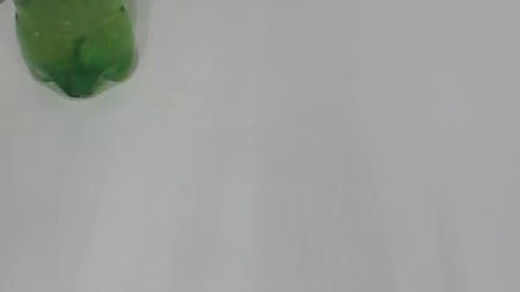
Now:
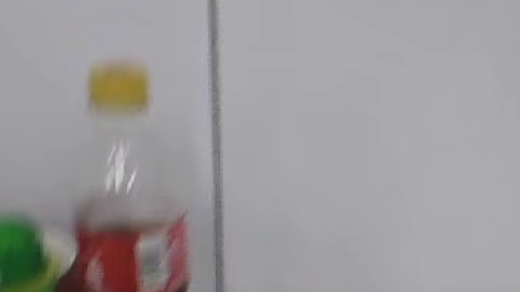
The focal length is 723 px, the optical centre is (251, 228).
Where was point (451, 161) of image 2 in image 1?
out of view
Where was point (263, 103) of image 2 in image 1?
out of view
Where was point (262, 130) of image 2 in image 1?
out of view
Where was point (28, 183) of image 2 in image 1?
out of view
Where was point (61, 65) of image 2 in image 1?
out of view
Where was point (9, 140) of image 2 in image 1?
out of view
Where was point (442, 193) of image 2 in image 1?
out of view
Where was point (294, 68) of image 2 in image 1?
out of view
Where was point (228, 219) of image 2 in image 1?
out of view
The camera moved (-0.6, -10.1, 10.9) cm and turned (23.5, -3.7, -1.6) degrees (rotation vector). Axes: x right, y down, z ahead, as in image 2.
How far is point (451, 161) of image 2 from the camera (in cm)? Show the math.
Match in image 1: out of view, so can't triangulate
Depth ~ 51.7 cm
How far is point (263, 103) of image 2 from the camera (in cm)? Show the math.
Match in image 1: out of view, so can't triangulate
Depth ~ 51.9 cm
